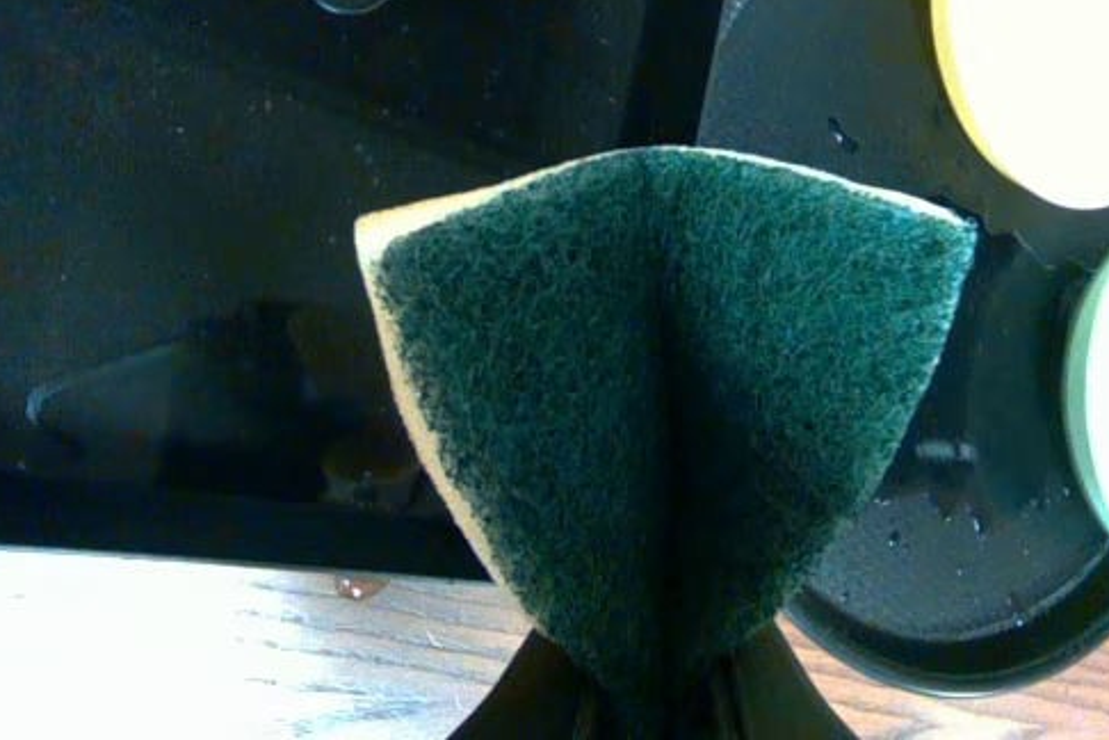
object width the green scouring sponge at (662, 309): 0.048 metres
